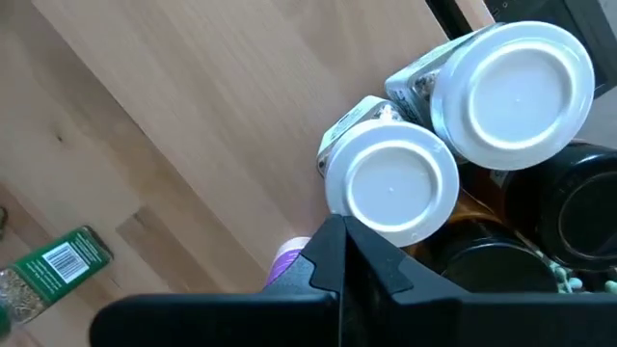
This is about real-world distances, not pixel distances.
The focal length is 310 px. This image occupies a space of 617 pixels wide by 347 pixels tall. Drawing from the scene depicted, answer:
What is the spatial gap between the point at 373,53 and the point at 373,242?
144 millimetres

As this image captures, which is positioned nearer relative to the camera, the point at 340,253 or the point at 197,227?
the point at 340,253

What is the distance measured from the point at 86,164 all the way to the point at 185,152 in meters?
0.127

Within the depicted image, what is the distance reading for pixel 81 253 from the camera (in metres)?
0.267

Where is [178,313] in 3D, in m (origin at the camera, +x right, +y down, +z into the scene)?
(-0.015, 0.015, 0.034)

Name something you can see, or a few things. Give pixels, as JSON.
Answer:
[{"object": "purple jar", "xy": [289, 260]}]

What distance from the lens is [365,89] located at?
19.7 centimetres

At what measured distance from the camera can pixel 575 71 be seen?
91mm

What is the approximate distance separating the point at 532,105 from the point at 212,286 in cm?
29.5

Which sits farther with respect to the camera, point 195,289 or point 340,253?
point 195,289

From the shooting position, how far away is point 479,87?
0.305 ft

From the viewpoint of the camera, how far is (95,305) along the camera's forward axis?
1.040ft

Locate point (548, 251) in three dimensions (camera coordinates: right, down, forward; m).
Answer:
(0.082, 0.027, 0.109)

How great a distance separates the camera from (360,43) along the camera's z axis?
0.622 feet

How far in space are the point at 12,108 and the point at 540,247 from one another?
384mm

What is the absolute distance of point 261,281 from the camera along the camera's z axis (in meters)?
0.295

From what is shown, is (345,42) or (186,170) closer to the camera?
(345,42)

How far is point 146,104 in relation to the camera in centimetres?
21.0
